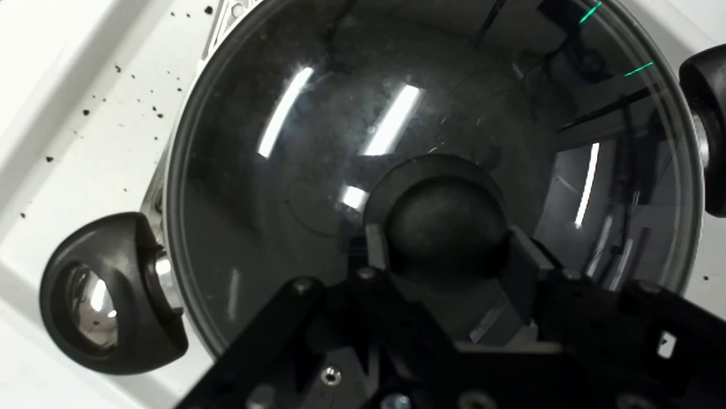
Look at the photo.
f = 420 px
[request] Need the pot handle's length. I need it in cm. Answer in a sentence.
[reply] I'd guess 7.8 centimetres.
